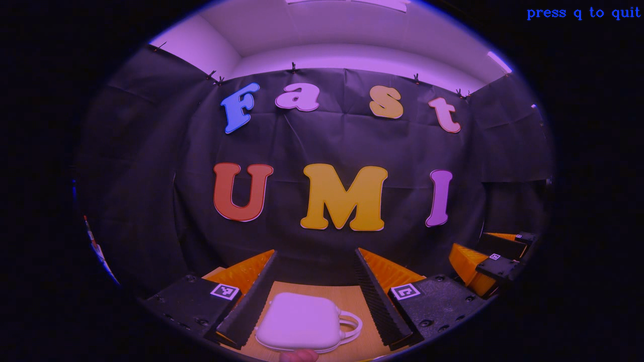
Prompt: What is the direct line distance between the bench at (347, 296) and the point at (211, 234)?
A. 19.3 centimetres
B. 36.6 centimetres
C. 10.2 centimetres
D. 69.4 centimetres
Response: D

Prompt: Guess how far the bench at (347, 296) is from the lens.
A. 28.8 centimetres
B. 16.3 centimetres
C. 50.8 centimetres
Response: C

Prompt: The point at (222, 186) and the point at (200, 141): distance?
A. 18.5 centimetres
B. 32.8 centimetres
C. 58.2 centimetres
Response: B

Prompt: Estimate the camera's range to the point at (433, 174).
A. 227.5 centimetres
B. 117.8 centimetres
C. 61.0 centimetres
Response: C

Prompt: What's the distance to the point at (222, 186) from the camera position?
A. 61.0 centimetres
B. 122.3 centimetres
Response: A

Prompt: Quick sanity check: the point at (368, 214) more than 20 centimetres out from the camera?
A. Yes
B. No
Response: A

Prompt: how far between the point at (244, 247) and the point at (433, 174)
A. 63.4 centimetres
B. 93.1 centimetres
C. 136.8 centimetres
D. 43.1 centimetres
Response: B

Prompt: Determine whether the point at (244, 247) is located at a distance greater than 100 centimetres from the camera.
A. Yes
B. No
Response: B

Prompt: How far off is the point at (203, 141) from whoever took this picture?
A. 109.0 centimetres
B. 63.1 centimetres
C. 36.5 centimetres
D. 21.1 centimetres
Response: B

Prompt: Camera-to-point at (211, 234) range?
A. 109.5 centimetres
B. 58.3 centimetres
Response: B

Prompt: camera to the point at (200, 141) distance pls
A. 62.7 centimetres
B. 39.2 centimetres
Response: A

